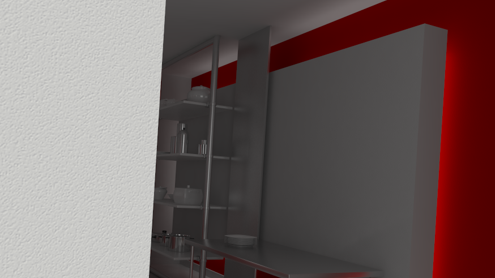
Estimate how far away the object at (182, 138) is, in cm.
514.1
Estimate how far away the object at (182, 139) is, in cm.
531.8
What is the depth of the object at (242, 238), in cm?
397.2
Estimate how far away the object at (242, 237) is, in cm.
397.2
